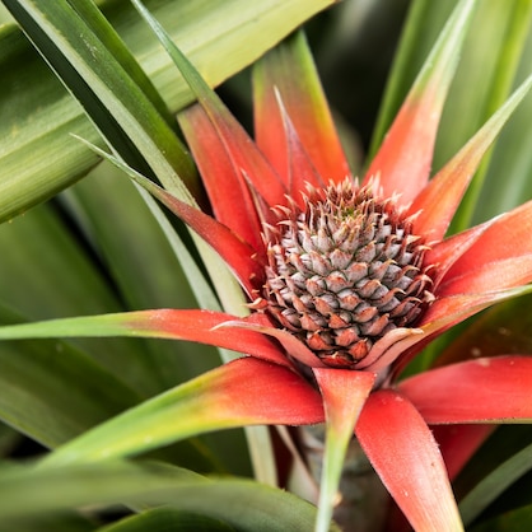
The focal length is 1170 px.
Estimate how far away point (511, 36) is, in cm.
58.8
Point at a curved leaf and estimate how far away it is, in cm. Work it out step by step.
Location: (201, 410)
Edges: (46, 458), (308, 385)
Span in the image = sqrt((308 - 46)**2 + (458 - 385)**2) = 272 px
Real span ~ 9.3 cm
Distance from the camera = focal length * real span / span in the image = 1170 * 9.3 / 272 = 40.0 cm
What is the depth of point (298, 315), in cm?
45.1
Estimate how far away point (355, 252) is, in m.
0.44
